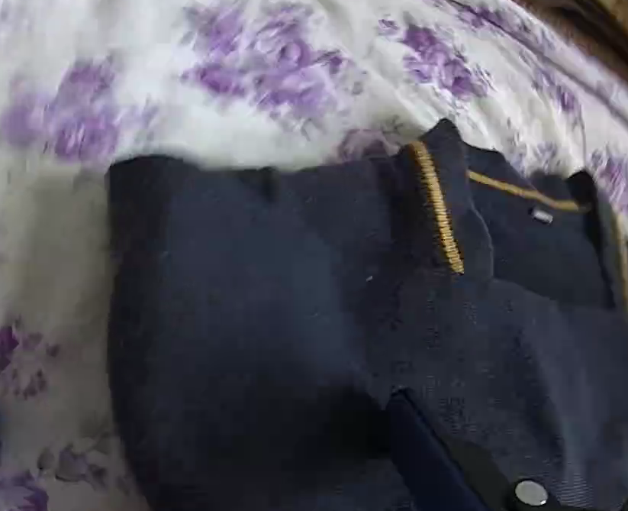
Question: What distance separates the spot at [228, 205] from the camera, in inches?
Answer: Around 4.7 in.

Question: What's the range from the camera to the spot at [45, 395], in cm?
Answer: Roughly 8.7 cm.

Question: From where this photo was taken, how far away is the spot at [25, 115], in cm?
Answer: I'd estimate 12.1 cm.

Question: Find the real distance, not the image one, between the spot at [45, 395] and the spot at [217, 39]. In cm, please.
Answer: ~14.7 cm

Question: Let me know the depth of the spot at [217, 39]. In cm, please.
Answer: It's roughly 17.2 cm from the lens.

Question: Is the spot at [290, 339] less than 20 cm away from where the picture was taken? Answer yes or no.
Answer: yes

